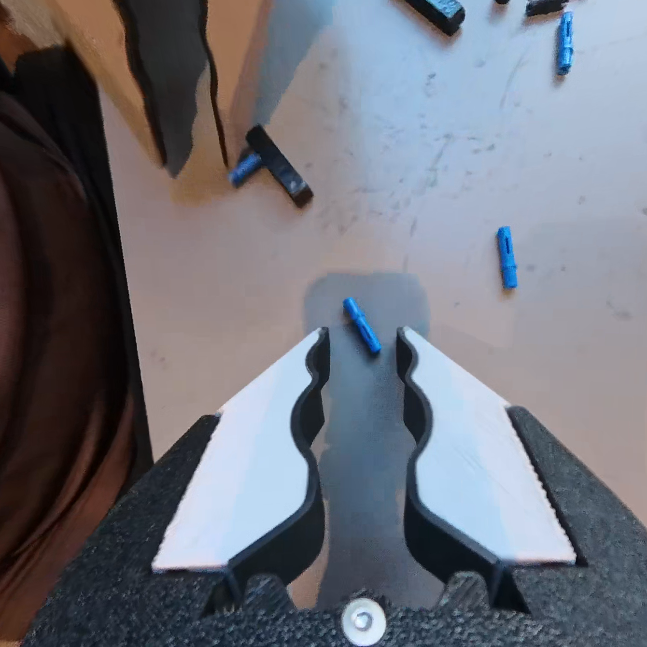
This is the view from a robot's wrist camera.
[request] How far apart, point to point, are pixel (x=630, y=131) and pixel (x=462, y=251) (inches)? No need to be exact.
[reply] About 3 inches.
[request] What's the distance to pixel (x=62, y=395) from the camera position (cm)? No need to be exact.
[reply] About 22 centimeters from the camera.
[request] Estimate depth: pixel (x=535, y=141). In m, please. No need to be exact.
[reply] Its depth is about 0.16 meters.
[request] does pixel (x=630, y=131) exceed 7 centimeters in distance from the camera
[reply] yes
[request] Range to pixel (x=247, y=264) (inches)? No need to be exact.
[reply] 7 inches.
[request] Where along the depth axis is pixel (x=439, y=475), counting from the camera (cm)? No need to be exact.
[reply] I'd estimate 7 centimeters.
